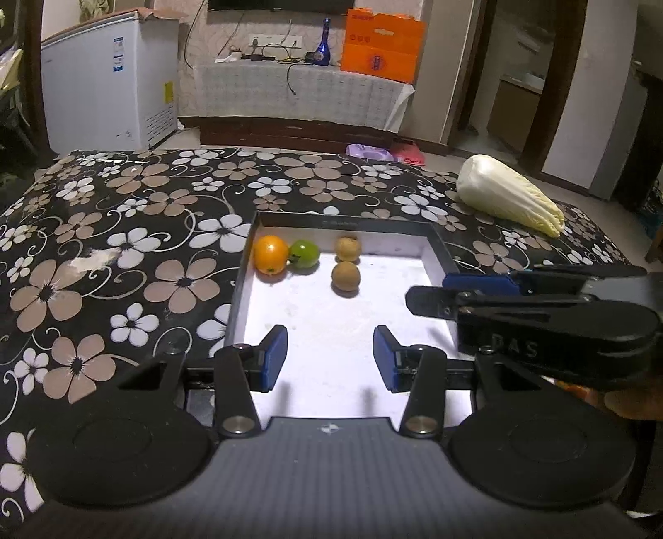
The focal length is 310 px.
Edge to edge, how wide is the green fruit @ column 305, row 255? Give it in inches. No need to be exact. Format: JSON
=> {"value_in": 1}
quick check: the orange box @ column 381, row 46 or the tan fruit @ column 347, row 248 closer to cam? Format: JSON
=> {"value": "tan fruit"}
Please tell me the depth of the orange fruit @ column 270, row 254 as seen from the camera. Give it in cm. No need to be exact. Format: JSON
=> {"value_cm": 26}
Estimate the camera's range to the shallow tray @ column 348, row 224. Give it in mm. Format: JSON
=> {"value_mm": 294}
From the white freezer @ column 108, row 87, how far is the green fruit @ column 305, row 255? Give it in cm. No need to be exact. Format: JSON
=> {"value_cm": 177}
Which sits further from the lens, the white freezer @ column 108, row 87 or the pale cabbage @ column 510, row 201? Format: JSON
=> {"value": "white freezer"}
